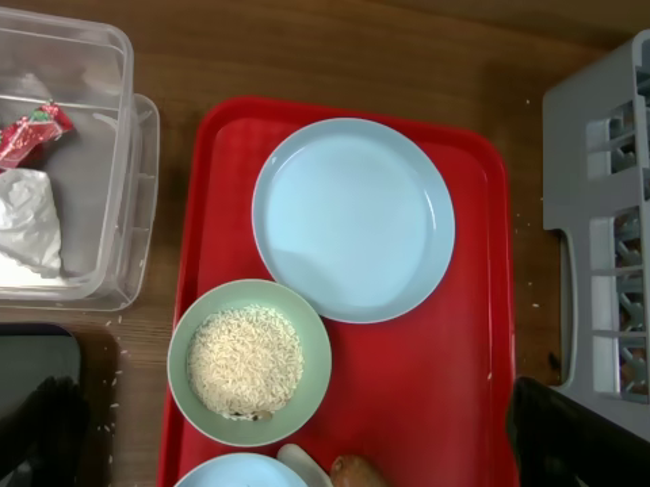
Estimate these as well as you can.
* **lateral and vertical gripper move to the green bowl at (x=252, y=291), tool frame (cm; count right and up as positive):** [-3, -11]
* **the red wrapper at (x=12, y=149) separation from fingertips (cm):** 35
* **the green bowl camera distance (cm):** 34
